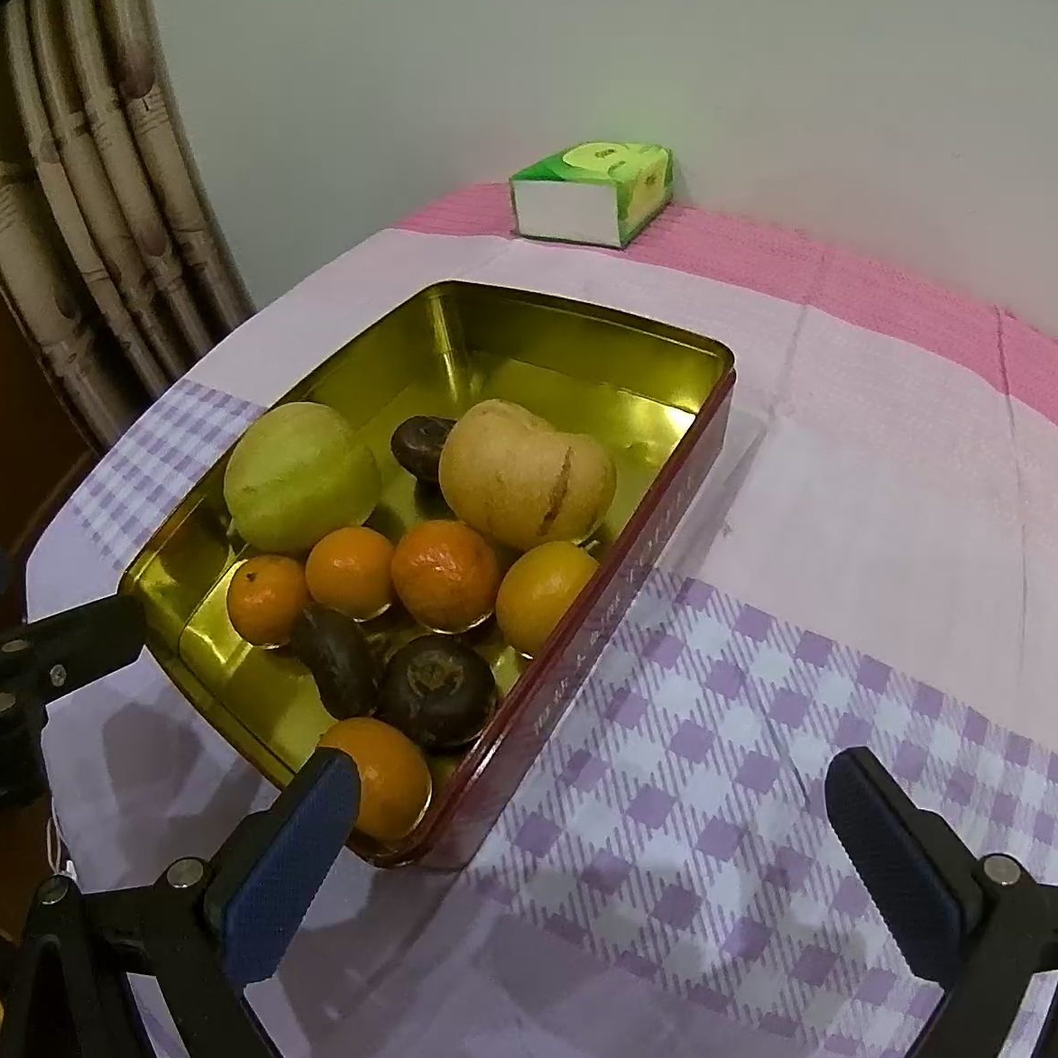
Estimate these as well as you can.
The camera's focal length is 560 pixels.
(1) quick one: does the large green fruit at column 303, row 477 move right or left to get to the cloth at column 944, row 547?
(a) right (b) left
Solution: a
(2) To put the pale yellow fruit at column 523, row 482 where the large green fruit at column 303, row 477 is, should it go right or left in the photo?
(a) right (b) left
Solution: b
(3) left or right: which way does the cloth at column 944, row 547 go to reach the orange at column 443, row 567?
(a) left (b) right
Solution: a
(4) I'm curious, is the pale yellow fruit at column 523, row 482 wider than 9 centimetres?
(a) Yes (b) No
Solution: b
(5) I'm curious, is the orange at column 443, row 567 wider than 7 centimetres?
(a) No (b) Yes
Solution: a
